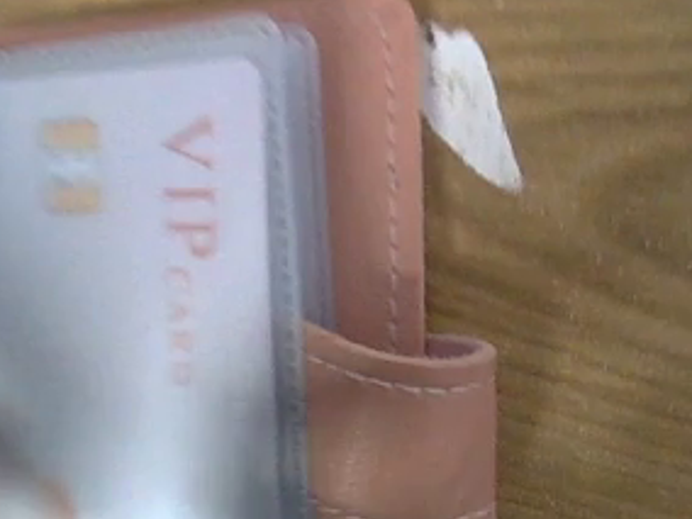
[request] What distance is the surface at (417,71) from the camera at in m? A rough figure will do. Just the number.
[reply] 0.11
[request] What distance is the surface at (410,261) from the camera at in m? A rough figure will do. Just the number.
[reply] 0.12
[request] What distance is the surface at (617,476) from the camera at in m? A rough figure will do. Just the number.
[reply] 0.11
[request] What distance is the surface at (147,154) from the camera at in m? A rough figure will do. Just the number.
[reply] 0.11
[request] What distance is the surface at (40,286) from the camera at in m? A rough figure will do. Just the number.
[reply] 0.12
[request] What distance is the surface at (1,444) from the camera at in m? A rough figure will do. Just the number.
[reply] 0.12
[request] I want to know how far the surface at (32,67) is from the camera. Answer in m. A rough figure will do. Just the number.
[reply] 0.12
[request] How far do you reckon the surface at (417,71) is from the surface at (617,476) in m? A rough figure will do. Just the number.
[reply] 0.05
